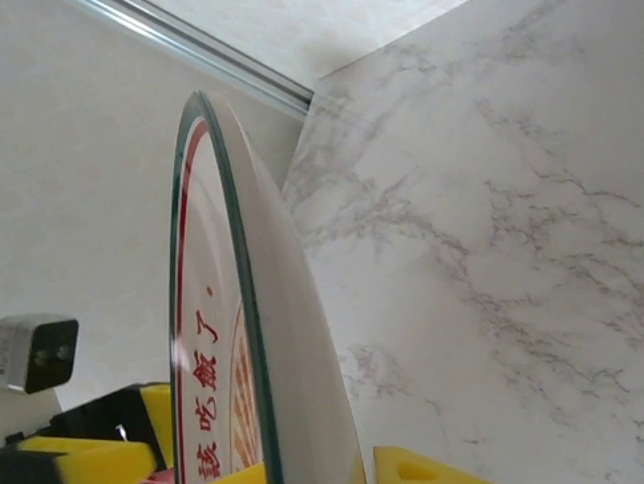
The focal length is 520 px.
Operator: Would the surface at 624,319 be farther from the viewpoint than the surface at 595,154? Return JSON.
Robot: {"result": false}
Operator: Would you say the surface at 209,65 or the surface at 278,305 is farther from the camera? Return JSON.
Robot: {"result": "surface at 209,65"}
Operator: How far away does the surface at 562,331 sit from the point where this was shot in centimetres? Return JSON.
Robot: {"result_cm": 27.9}
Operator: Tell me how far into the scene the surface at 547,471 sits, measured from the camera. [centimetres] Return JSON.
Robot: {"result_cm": 25.9}
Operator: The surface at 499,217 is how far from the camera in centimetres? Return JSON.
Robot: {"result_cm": 35.2}
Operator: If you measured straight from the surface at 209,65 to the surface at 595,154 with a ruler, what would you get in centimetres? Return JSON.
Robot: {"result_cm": 57.6}
